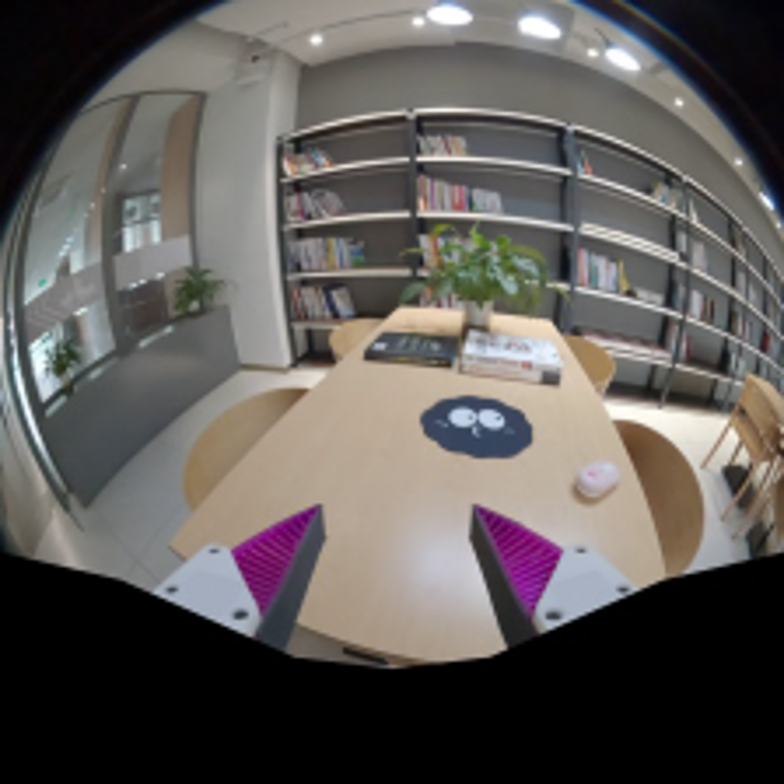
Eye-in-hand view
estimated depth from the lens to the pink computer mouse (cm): 37.5
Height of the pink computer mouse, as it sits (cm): 3.5
